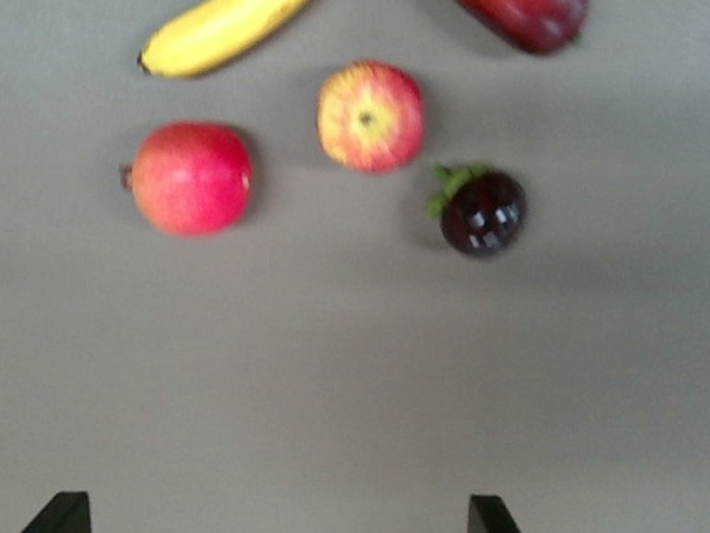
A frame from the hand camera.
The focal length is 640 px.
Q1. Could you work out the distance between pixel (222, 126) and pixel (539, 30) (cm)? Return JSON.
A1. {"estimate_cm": 21.8}

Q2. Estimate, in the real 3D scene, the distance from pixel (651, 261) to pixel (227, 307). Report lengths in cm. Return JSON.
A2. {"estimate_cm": 32.2}

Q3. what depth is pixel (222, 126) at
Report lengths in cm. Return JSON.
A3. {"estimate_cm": 45.4}

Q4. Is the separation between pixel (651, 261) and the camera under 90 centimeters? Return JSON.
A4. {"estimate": true}

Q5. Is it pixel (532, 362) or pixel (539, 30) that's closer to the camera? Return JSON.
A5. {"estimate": "pixel (539, 30)"}

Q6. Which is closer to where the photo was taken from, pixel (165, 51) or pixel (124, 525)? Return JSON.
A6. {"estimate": "pixel (165, 51)"}

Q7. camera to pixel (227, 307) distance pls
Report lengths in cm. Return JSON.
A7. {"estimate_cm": 49.5}

